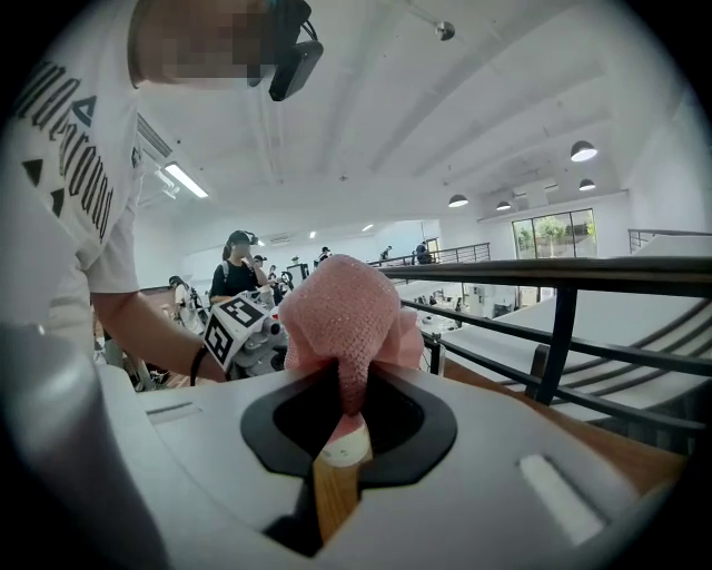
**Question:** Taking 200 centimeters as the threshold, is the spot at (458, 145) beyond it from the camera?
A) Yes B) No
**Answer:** A)

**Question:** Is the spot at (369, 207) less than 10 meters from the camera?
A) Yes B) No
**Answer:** A)

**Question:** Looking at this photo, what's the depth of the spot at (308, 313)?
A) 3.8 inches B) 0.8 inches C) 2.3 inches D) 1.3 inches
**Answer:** A)

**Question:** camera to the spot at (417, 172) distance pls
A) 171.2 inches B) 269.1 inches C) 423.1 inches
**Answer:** A)

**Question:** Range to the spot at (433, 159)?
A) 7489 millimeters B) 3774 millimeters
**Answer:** B)

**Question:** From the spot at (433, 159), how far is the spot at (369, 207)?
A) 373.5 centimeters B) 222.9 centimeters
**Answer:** B)

